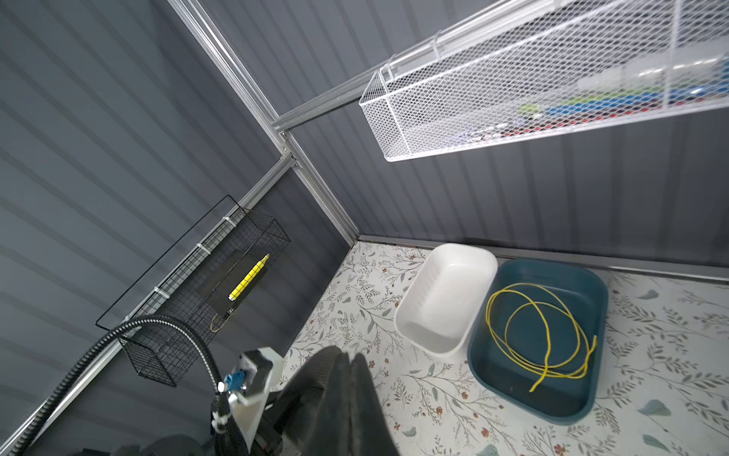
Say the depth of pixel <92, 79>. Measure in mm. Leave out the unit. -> 515
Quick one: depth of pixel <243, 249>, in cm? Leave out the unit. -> 71.7
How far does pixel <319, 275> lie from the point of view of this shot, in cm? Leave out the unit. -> 91.7
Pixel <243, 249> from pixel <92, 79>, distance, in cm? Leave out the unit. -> 45.5
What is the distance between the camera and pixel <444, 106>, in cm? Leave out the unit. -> 33.9
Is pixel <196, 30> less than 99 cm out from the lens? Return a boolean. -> True
